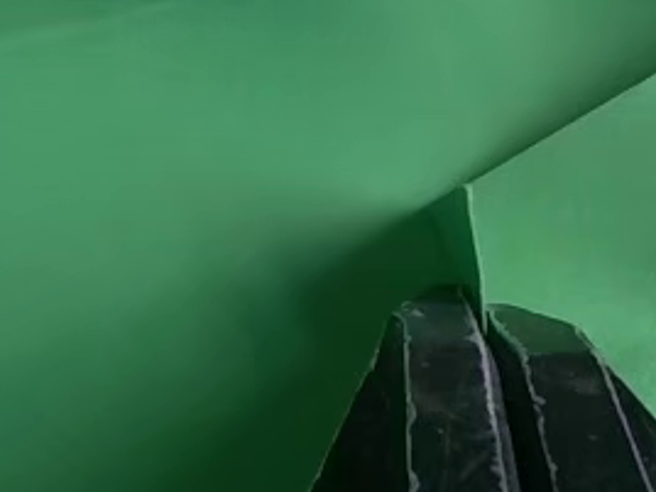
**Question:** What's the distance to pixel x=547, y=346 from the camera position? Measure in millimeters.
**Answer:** 83 mm

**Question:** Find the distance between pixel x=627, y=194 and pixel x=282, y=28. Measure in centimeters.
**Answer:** 4.7 cm

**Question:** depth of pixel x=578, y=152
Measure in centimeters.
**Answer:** 11.4 cm

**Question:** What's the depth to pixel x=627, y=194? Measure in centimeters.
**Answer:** 11.4 cm

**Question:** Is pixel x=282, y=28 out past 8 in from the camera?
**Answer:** no

